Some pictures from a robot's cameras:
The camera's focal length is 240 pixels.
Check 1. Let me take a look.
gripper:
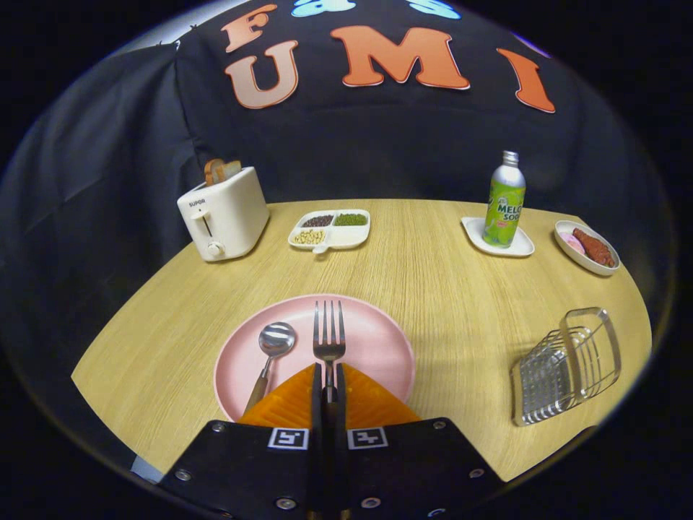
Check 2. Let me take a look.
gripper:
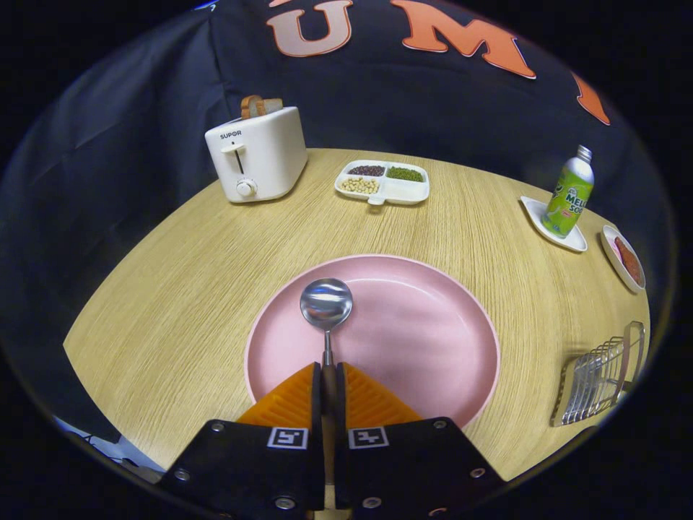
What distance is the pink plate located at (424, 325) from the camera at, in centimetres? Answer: 20.5 centimeters
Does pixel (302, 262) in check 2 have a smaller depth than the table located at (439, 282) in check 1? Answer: yep
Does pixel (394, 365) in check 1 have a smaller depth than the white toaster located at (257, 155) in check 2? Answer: yep
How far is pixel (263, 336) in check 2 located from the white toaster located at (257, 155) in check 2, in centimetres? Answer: 29.7 centimeters
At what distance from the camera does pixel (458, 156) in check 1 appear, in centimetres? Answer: 57.6 centimeters
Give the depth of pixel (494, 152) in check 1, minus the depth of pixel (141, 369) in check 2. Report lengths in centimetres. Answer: 36.2 centimeters
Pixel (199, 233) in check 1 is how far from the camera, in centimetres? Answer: 39.5 centimeters
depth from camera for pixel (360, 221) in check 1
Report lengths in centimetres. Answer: 50.3 centimeters
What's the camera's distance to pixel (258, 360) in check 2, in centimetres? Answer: 16.9 centimeters
